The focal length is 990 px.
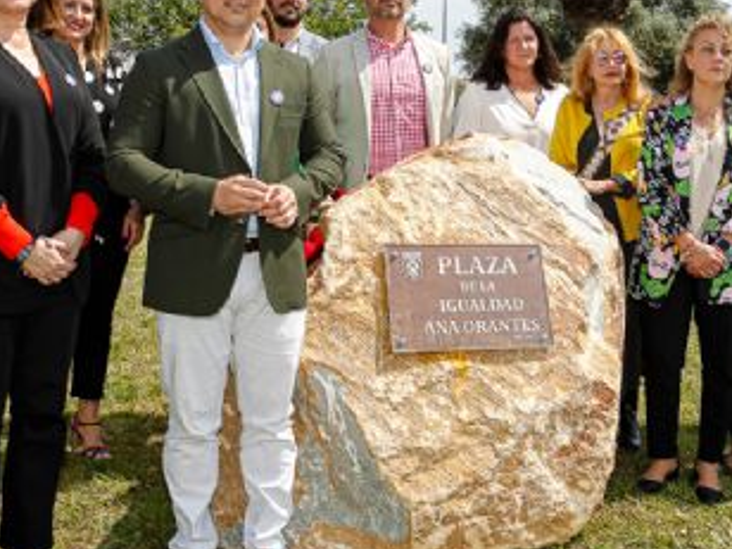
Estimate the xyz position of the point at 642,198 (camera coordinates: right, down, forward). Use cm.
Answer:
(120, -33, 420)

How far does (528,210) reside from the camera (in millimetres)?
3980

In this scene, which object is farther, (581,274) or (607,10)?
(607,10)

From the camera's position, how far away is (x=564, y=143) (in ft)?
15.5

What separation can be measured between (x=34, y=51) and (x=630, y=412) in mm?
3231

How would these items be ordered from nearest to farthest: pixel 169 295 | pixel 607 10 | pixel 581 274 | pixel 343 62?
pixel 169 295
pixel 581 274
pixel 343 62
pixel 607 10

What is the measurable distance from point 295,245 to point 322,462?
2.64 feet

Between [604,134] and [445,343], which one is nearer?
[445,343]

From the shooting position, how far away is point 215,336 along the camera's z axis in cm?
333

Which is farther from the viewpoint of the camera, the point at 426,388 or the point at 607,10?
the point at 607,10

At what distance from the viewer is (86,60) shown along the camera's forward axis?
4.80 m

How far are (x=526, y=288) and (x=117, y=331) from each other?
16.9 feet

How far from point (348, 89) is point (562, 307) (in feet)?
5.52

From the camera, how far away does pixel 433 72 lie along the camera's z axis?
196 inches

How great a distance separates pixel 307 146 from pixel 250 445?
1061 mm

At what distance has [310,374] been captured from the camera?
141 inches

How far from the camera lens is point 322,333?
3.62 m

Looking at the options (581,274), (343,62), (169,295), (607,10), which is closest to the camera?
(169,295)

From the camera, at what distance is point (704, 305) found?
4.17 metres

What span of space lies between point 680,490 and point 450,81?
2.34 meters

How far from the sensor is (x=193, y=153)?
330cm

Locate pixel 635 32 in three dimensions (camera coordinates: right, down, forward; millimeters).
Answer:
(6905, -6208, 24505)

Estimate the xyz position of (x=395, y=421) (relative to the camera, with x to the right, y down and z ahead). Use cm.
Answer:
(11, 53, 358)
